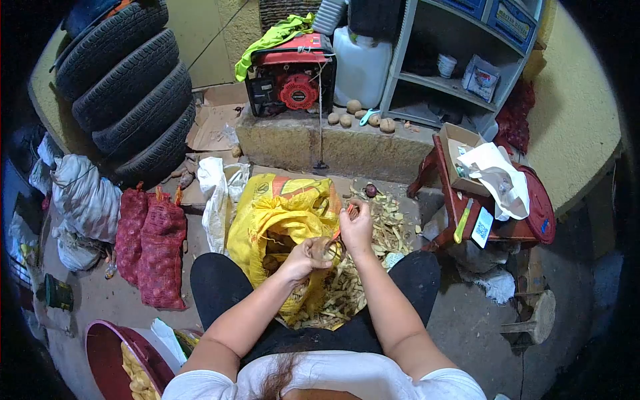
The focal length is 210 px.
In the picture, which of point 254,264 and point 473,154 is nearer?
point 254,264

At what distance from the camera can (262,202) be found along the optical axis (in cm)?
52.2

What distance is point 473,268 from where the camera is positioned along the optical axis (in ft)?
2.537

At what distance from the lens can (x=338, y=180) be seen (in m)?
1.092

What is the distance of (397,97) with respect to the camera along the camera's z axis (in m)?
0.823

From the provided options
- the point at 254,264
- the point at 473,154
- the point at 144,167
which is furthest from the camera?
the point at 144,167

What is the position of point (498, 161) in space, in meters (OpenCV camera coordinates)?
(0.676, -0.156, 0.529)

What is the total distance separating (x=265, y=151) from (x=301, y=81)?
406 millimetres

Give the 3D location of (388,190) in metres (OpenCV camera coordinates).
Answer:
(0.388, -0.070, 1.074)

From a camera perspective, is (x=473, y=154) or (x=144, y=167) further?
(x=144, y=167)

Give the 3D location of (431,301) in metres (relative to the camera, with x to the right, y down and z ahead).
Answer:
(0.264, 0.225, 0.379)

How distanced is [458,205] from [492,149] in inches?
12.99

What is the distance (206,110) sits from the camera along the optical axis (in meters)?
1.160

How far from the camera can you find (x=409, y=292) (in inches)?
14.90

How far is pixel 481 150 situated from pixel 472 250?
1.511ft

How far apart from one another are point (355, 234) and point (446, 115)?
34.47 inches

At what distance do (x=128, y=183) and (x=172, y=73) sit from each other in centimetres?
65.4

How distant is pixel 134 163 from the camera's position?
2.459ft

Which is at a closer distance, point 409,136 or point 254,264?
point 254,264

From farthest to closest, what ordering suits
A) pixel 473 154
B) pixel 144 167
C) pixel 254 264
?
pixel 144 167
pixel 473 154
pixel 254 264

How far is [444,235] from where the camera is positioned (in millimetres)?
610

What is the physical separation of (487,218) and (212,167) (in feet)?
3.425

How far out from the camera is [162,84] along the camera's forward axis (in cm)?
65.6
